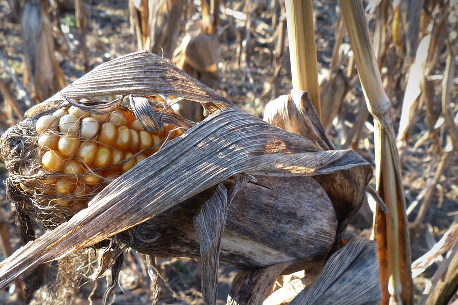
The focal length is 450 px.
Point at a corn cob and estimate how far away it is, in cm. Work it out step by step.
Location: (84, 154)
Endpoints: (24, 177), (180, 129)
Apparent span = sqrt((180 - 24)^2 + (177 - 129)^2) = 163 px
Physical span ≈ 7.6 cm
Depth = focal length * physical span / apparent span = 450 * 7.6 / 163 = 21.0 cm
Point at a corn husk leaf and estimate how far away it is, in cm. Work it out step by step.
Location: (313, 129)
Endpoints: (283, 95), (356, 212)
Apparent span = sqrt((356 - 283)^2 + (212 - 95)^2) = 138 px
Physical span ≈ 7.5 cm
Depth = focal length * physical span / apparent span = 450 * 7.5 / 138 = 24.5 cm
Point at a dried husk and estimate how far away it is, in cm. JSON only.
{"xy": [188, 156], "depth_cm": 19.8}
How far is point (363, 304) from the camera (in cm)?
24.4
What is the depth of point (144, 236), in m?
0.221
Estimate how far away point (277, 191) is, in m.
0.228
